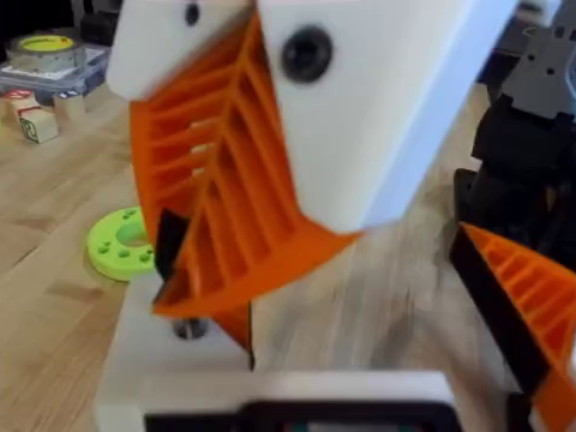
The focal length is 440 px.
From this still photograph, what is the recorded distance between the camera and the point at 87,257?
0.384 m

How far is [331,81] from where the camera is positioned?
9.2 cm

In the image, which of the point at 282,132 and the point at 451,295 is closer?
the point at 282,132

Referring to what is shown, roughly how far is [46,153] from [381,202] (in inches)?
20.87

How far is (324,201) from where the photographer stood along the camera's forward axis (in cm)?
9.5

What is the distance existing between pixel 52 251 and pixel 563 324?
0.382 m

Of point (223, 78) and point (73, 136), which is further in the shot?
point (73, 136)

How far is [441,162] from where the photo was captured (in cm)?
61.0

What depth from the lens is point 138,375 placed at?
4.26 inches

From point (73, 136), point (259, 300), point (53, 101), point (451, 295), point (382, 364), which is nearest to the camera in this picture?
point (382, 364)

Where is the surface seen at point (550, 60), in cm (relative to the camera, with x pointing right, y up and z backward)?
(21.9, 13.0, -39.0)

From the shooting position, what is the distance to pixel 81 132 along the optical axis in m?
0.564

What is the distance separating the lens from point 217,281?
122 millimetres

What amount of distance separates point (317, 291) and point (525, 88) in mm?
257

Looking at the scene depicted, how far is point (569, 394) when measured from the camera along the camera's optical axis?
148 mm

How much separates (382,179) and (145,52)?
84 millimetres

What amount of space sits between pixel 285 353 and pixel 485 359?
0.518ft

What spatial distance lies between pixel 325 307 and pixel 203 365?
0.266 m

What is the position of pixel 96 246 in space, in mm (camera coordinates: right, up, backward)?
(-168, -27, -370)

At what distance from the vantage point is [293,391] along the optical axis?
0.098m

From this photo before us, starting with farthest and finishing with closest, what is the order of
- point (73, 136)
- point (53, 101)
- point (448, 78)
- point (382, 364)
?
1. point (53, 101)
2. point (73, 136)
3. point (382, 364)
4. point (448, 78)

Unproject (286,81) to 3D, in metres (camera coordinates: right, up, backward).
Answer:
(-0.001, 0.030, -0.098)
